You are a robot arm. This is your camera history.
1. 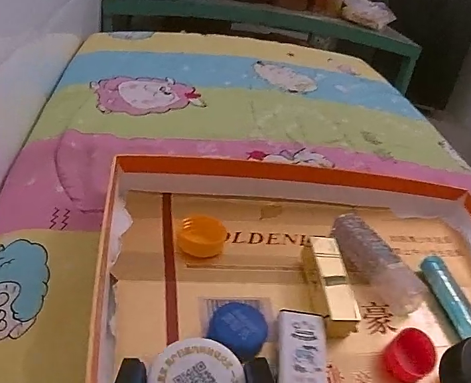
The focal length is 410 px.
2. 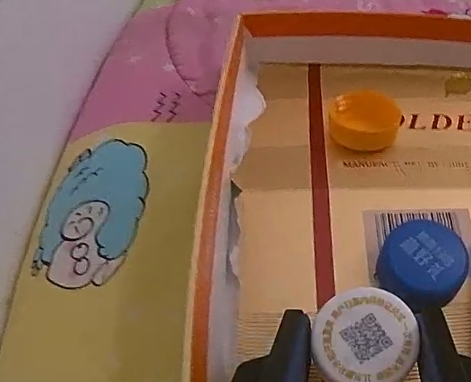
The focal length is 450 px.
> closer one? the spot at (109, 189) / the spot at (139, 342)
spot at (139, 342)
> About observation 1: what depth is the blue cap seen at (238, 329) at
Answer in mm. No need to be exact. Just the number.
189
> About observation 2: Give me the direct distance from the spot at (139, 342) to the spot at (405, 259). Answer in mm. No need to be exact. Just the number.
93
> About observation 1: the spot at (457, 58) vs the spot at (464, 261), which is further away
spot at (457, 58)
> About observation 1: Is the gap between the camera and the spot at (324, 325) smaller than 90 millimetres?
nope
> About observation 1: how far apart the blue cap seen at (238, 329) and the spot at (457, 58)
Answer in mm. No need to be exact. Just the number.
2351
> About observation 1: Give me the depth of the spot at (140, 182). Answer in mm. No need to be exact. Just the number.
280
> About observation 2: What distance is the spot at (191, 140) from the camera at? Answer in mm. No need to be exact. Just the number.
202
